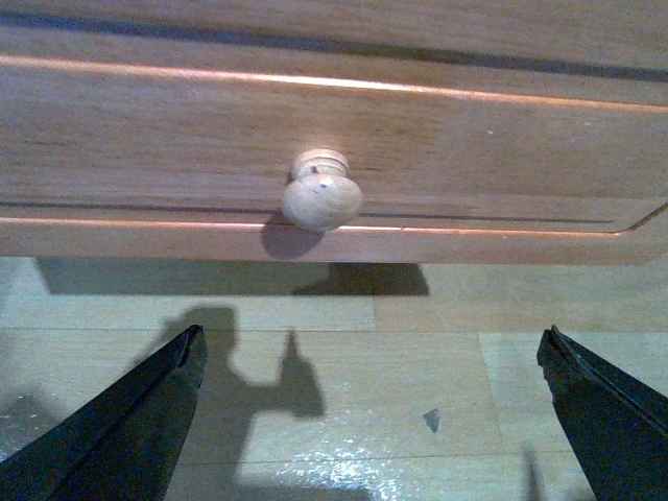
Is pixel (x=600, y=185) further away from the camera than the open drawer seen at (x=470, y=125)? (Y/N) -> Y
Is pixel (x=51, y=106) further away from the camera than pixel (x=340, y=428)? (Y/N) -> N
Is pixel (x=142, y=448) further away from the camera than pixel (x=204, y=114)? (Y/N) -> N
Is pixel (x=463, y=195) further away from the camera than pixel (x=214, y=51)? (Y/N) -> Y
